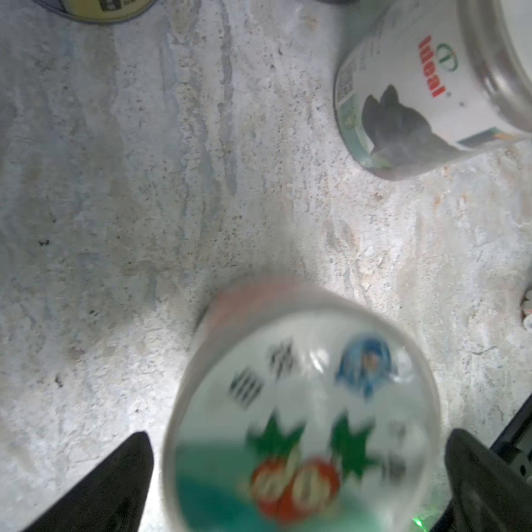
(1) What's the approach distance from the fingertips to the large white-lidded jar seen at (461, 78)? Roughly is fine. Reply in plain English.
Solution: The gripper's remaining advance to be level with the large white-lidded jar seen at (461, 78) is 0.07m.
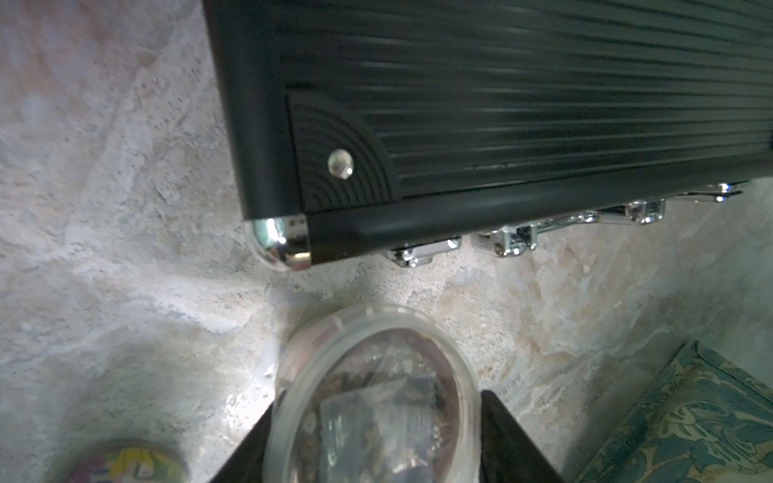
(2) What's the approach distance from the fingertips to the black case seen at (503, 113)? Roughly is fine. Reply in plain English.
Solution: The gripper's remaining advance to be level with the black case seen at (503, 113) is 0.03m.
